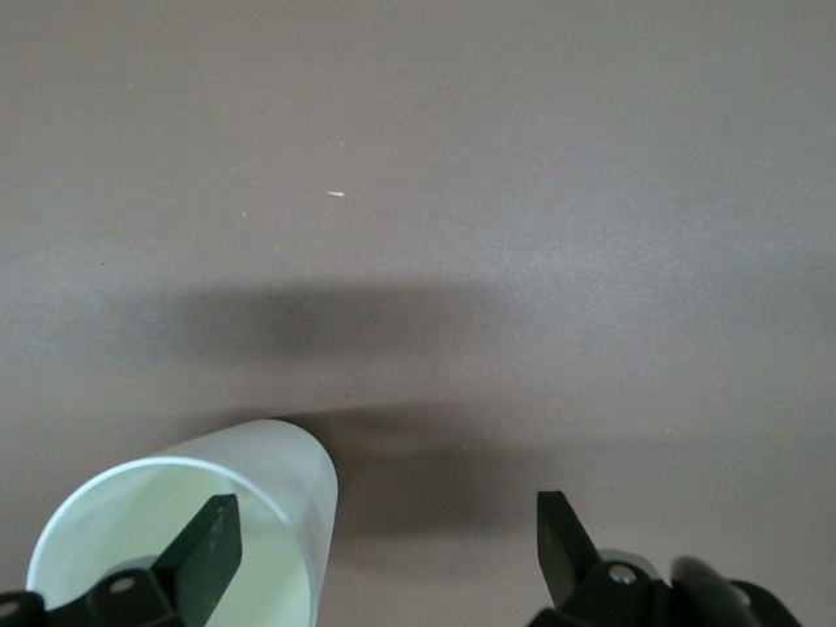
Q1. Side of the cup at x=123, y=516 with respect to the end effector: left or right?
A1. left

